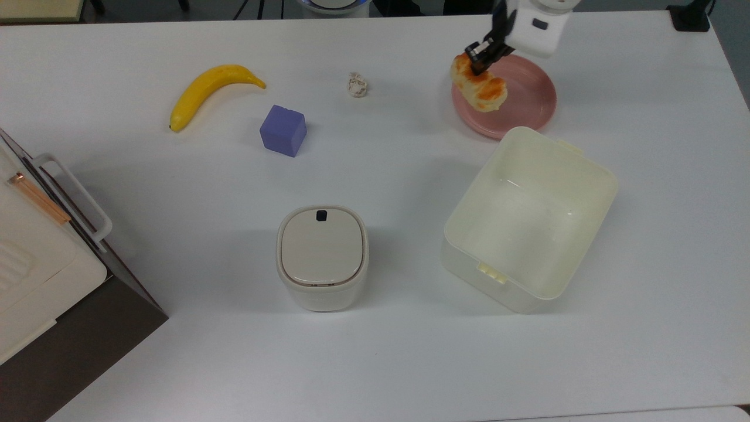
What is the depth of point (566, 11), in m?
0.671
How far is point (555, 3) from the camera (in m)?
0.650
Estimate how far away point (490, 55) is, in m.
0.813
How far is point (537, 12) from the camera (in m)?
0.662
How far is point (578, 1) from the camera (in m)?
0.658
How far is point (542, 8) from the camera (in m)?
0.662
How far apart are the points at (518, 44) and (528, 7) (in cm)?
4.5
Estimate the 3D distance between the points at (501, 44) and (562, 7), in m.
0.132
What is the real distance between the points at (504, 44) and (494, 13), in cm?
5.2
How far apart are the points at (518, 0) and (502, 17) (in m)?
0.061
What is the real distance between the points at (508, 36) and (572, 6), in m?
0.086
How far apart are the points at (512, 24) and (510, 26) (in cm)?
0.4
